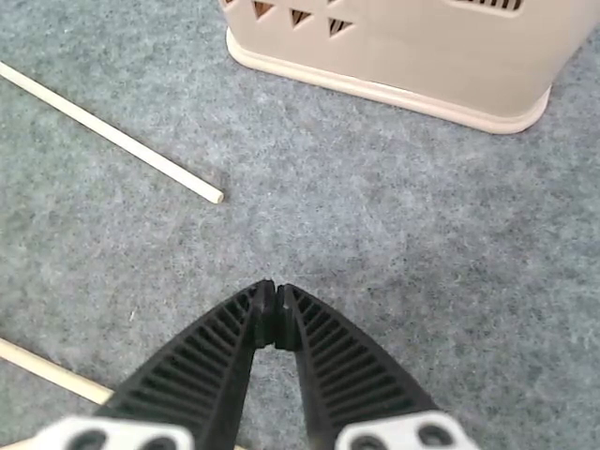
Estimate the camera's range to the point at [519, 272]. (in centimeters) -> roughly 15.6 cm
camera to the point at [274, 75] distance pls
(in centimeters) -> roughly 19.6 cm
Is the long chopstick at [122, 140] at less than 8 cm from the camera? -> nope
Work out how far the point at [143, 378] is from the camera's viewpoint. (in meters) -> roughly 0.084 m
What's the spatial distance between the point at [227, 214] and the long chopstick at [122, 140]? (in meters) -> roughly 0.062 m
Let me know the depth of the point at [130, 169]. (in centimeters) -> roughly 18.6 cm
